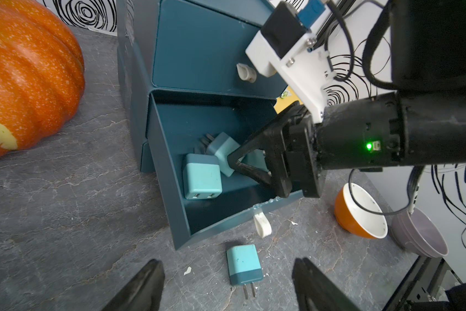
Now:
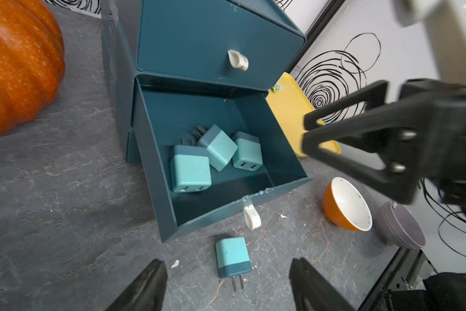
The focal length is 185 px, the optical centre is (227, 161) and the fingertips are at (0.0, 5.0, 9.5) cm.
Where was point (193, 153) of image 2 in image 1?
[204, 161]
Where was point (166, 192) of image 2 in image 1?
[180, 199]
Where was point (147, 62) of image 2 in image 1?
[161, 78]
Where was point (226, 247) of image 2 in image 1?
[237, 255]
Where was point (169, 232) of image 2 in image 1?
[183, 240]
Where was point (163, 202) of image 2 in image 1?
[176, 210]
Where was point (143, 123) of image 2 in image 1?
[157, 135]
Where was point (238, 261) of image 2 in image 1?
[249, 268]
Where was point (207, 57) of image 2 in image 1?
[215, 71]
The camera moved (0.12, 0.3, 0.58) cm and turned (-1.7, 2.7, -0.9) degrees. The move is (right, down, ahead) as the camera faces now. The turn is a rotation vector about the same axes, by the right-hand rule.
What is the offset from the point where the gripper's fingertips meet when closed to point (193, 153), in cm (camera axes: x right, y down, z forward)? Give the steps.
Same point in image 1: (204, 161)
Lens distortion: small
Corrected for the turn = (204, 161) rotated by (1.7, -2.7, 0.9) degrees = (195, 155)
Disparity in x = 195 − 193 = 2 px, too small to triangulate
Depth ≈ 21.0 cm
Right of the camera = (x − centre x) × depth ÷ focal length = (193 − 227) × 21.0 ÷ 185 = -3.9 cm
Down from the camera = (y − centre y) × depth ÷ focal length = (153 − 161) × 21.0 ÷ 185 = -0.9 cm
Offset = (right, down, depth) − fingertips = (-3.9, -0.9, 21.0) − (0.0, 5.0, 9.5) = (-3.9, -5.9, 11.5) cm
Between the fingers? no
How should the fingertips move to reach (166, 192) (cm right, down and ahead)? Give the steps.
Same point in image 1: (180, 199)
Lens distortion: small
Corrected for the turn = (180, 199) rotated by (1.7, -2.7, 0.9) degrees = (170, 193)
Disparity in x = 170 − 166 = 4 px, too small to triangulate
Depth ≈ 14.3 cm
Right of the camera ≈ -4.7 cm
Down from the camera ≈ 2.2 cm
Offset = (right, down, depth) − fingertips = (-4.7, 2.2, 14.3) − (0.0, 5.0, 9.5) = (-4.7, -2.8, 4.8) cm
Between the fingers? no
